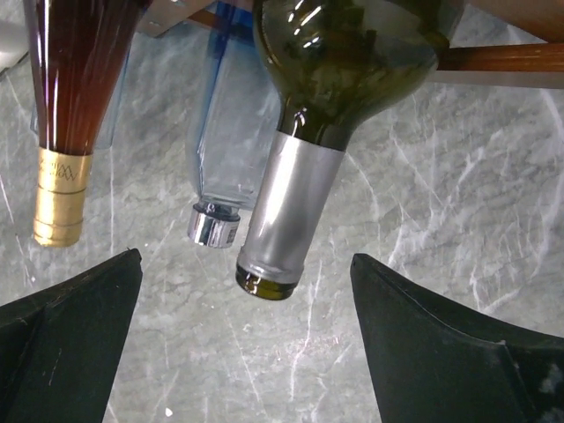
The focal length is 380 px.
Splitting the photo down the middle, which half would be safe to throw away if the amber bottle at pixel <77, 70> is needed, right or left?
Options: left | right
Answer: right
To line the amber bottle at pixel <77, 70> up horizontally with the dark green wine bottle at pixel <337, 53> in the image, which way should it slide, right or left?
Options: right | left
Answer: right
